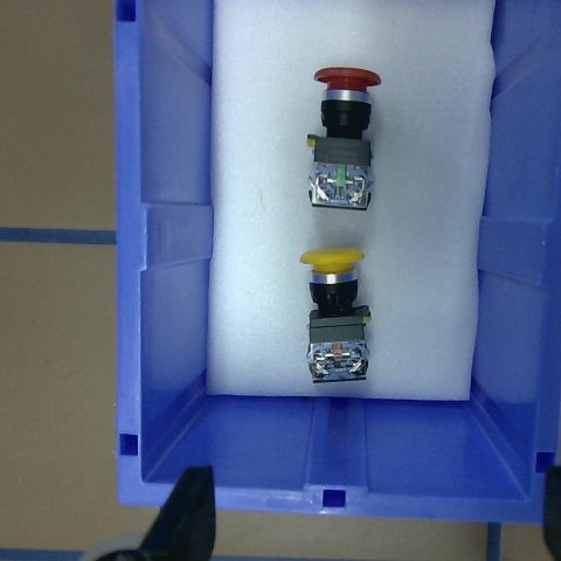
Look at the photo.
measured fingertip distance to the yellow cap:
6.7 inches
